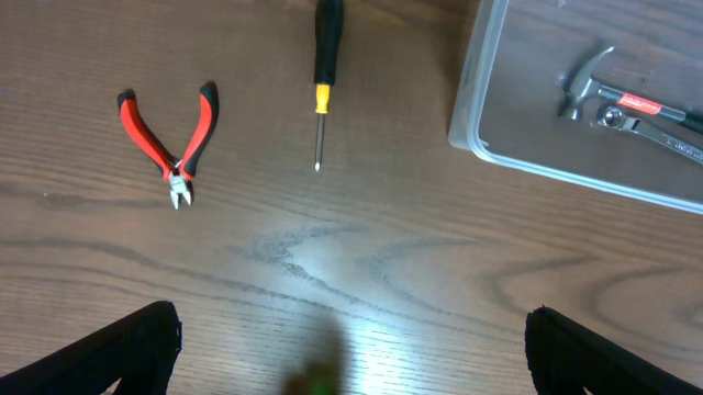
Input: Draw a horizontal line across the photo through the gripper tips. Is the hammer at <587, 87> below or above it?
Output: In the photo, the hammer at <587, 87> is above the gripper tips.
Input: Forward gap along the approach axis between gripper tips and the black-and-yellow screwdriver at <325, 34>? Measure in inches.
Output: 10.2 inches along the approach axis.
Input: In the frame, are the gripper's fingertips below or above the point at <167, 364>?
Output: The gripper's fingertips appear above the point at <167, 364> in the frame.
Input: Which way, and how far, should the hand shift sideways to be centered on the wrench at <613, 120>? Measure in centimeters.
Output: I'd say 23.2 centimeters right.
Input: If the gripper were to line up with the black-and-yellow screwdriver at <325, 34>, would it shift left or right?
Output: Left.
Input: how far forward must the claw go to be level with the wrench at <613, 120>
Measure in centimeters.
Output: Approx. 24.4 centimeters.
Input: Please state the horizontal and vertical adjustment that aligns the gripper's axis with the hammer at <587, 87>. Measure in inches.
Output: It's 8.1 inches right and 0.9 inches up.
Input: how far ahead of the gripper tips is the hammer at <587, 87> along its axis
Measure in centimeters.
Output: Roughly 25.4 centimeters ahead of the tips.
